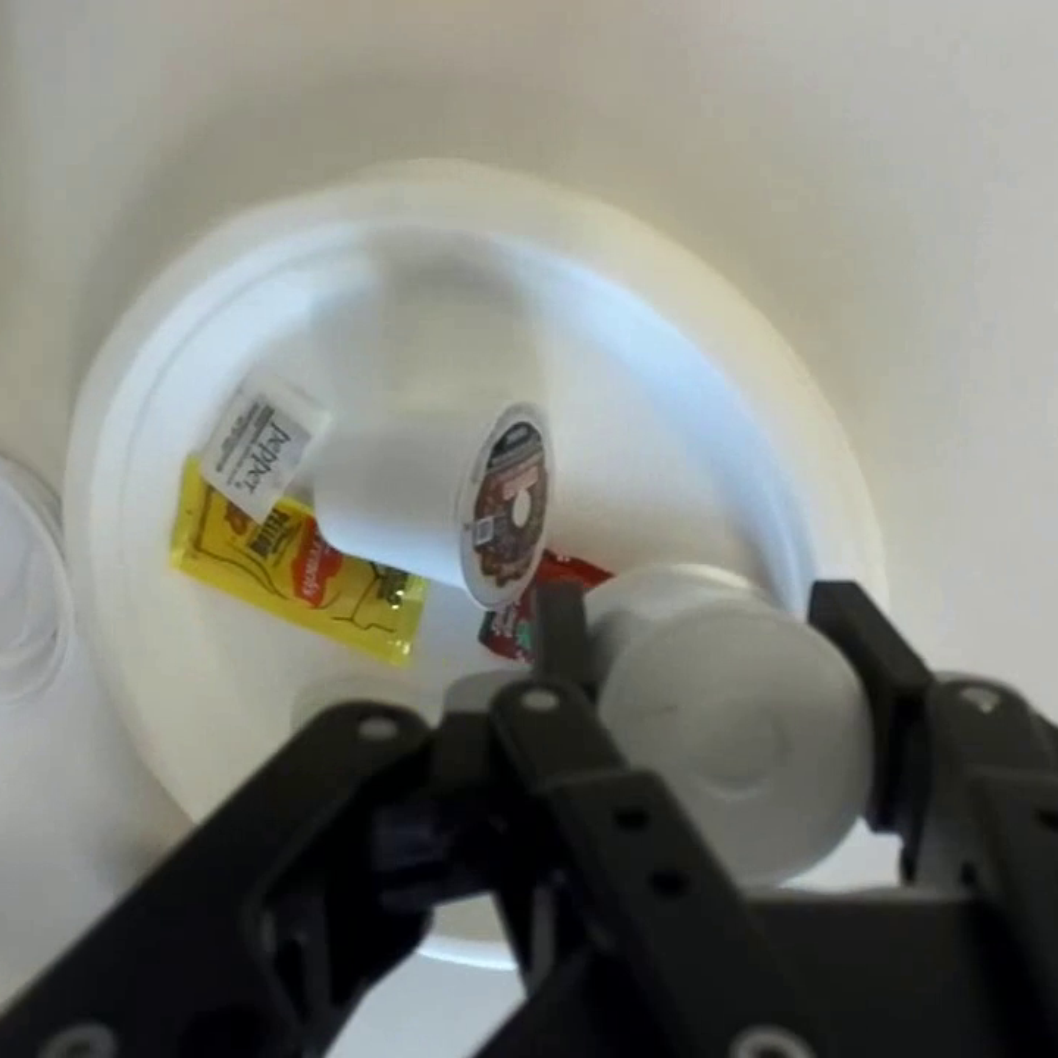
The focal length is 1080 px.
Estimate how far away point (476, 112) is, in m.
0.25
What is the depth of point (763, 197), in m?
0.24
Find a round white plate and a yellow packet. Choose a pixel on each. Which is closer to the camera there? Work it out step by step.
Round white plate: at (637, 346), depth ~ 25.5 cm
Yellow packet: at (299, 565), depth ~ 30.6 cm
Depths: 25.5 < 30.6
Answer: round white plate
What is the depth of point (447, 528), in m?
0.25
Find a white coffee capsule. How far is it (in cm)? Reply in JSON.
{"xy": [739, 735], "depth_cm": 14.1}
